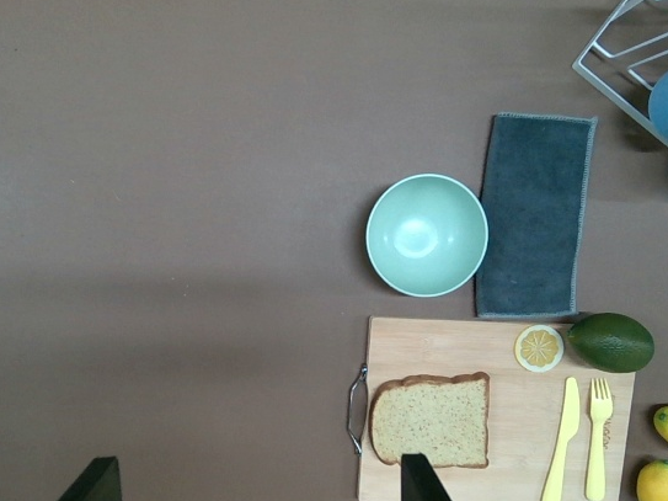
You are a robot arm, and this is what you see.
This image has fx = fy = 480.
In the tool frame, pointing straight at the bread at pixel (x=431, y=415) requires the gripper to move down.
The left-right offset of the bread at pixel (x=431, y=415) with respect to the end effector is 179 mm to the right.
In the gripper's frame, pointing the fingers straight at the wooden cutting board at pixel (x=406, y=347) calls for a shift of 151 mm to the right and 58 mm down.
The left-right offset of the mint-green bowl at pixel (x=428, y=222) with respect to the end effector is 172 mm to the right.
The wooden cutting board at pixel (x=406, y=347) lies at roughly 574 mm from the camera.
